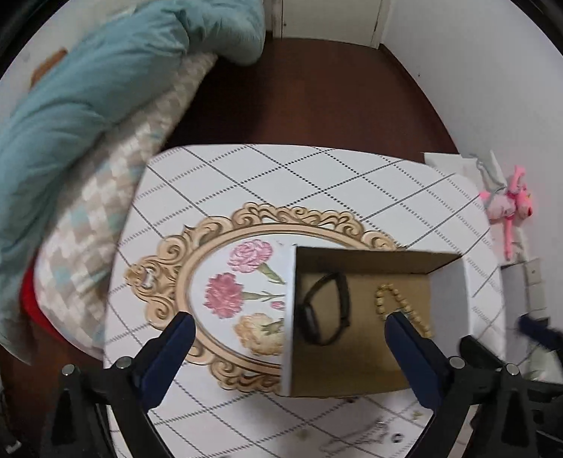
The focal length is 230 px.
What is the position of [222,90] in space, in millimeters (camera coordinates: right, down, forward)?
(-334, -779, 1092)

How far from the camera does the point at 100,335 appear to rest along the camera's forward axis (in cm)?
22.2

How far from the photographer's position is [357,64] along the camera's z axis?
1289mm

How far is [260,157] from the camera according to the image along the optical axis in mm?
307

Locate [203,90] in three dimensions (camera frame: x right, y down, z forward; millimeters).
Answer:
(-446, -794, 1096)

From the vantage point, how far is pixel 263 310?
22.6 centimetres

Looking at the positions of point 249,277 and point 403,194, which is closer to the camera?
point 249,277

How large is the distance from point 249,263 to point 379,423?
239mm

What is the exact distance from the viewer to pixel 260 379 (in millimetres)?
196

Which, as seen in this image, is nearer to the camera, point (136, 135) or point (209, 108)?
point (136, 135)

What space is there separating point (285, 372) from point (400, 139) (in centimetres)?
113.2

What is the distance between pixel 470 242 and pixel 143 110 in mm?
612

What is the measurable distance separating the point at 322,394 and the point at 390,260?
0.440 feet

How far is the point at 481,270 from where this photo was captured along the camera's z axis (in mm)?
240

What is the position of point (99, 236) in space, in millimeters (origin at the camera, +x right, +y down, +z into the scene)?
(-261, 5, 254)

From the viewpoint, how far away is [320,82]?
1.13 meters

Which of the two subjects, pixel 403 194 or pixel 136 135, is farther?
pixel 136 135

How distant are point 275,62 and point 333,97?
0.54 meters

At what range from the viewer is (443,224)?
27.0cm

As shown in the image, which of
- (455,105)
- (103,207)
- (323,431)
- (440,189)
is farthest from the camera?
(455,105)

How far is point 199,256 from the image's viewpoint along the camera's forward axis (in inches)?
9.83

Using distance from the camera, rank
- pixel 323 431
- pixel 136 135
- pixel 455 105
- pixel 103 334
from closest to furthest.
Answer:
pixel 323 431
pixel 103 334
pixel 136 135
pixel 455 105

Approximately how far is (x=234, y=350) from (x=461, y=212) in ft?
1.21
